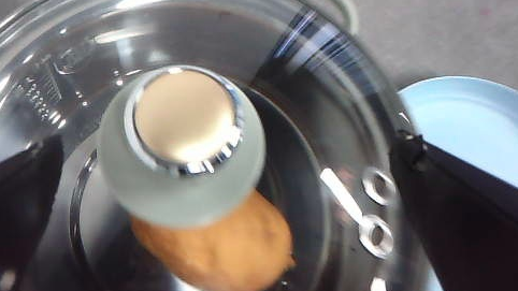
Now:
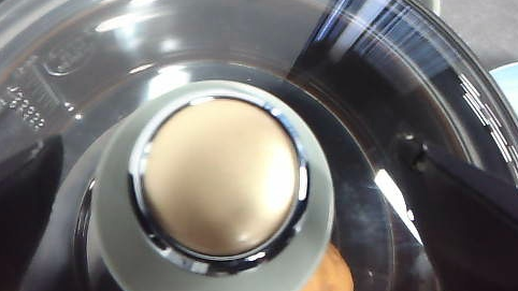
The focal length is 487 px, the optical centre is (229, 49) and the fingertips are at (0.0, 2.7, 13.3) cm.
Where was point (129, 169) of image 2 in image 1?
[125, 112]
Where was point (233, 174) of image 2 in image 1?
[193, 115]
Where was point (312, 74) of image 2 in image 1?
[269, 83]
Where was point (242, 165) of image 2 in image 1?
[198, 110]
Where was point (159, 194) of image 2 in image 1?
[146, 125]
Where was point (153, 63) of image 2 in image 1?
[139, 69]
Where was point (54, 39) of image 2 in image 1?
[62, 43]
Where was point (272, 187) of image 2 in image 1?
[217, 124]
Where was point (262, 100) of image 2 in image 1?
[219, 77]
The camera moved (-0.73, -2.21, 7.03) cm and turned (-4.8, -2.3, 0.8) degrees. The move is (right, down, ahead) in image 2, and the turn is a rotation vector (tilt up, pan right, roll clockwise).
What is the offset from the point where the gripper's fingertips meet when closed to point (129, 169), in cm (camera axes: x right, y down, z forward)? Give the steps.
Same point in image 1: (125, 112)
Lens distortion: small
Without the rotation = (125, 112) rotated by (4.8, 2.3, -0.8) degrees = (147, 72)
Shift in y = 72 - 169 = -97 px
Pixels from centre = 72 - 49 = 23 px
Depth = (focal length · move down - pixels from centre · move ahead) / shift = (487 · (-2.21) - 23 · 7.03) / (-97) = (-1076.27 - 161.69) / (-97) = -1237.96 / (-97) = 12.8 cm
Right of the camera = (x - centre x) · depth / focal length = (129 - 229) · 12.8 / 487 = -2.6 cm
Down from the camera = (y - centre y) · depth / focal length = (169 - 49) · 12.8 / 487 = 3.2 cm
From the fingertips = (right, down, depth) - fingertips = (-2.6, 3.2, 12.8) - (0.0, 2.7, 13.3) = (-2.6, 0.5, -0.5) cm
Between the fingers? maybe
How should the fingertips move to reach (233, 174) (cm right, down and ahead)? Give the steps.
Same point in image 1: (193, 115)
Lens distortion: small
Without the rotation = (193, 115) rotated by (4.8, 2.3, -0.8) degrees = (213, 74)
Shift in y = 74 - 174 = -100 px
Pixels from centre = 74 - 49 = 25 px
Depth = (focal length · move down - pixels from centre · move ahead) / shift = (487 · (-2.21) - 25 · 7.03) / (-100) = (-1076.27 - 175.75) / (-100) = -1252.02 / (-100) = 12.5 cm
Right of the camera = (x - centre x) · depth / focal length = (233 - 229) · 12.5 / 487 = 0.1 cm
Down from the camera = (y - centre y) · depth / focal length = (174 - 49) · 12.5 / 487 = 3.2 cm
From the fingertips = (right, down, depth) - fingertips = (0.1, 3.2, 12.5) - (0.0, 2.7, 13.3) = (0.1, 0.5, -0.8) cm
Between the fingers? yes
